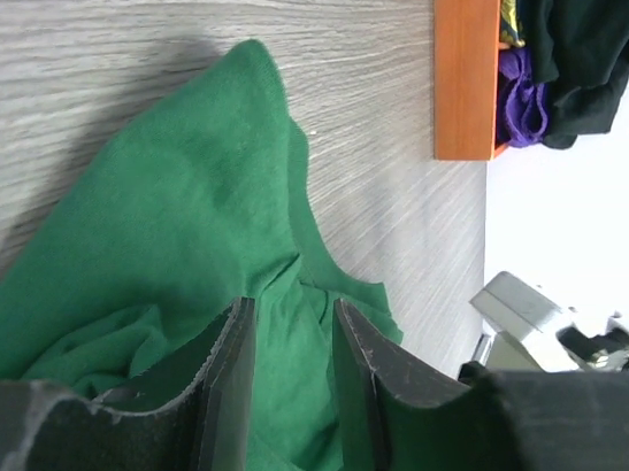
(1) Figure out whether the orange tray @ x=465, y=66 or the spot at x=136, y=346 is nearer the camera.
Solution: the spot at x=136, y=346
(2) Given the spot at x=539, y=206 and the spot at x=260, y=215, return the one closer to the camera.
Solution: the spot at x=260, y=215
(3) I need to know if the spot at x=213, y=246 is closer than 20 cm to the camera.
Solution: yes
